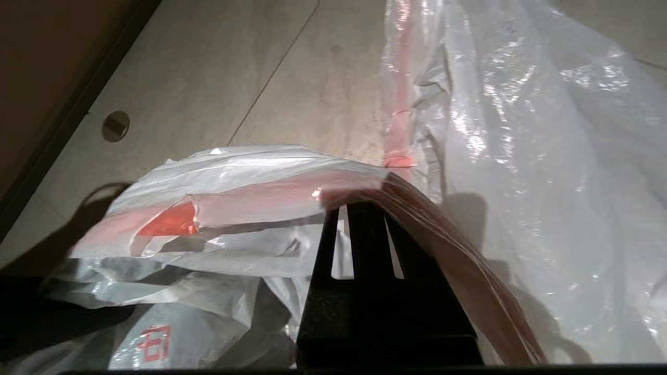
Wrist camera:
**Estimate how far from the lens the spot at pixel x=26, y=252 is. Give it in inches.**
22.6 inches.

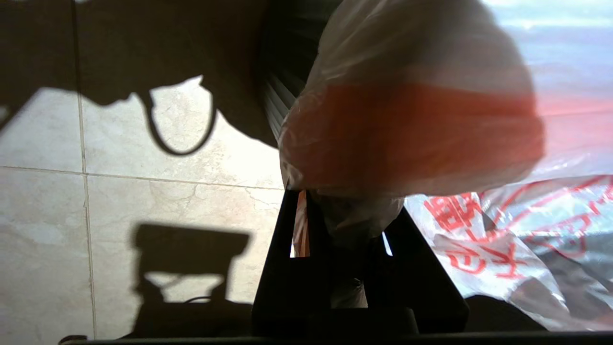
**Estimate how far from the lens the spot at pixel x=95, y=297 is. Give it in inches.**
18.2 inches.

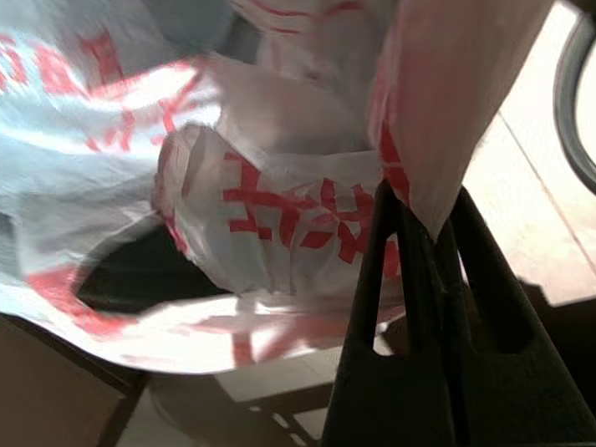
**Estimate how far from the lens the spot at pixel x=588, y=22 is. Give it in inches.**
13.7 inches.

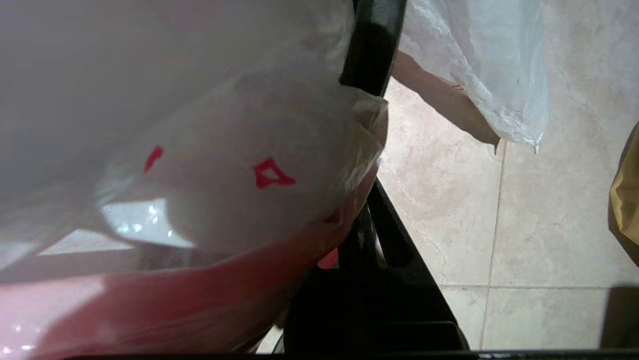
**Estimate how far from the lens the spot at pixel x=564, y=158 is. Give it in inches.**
15.8 inches.

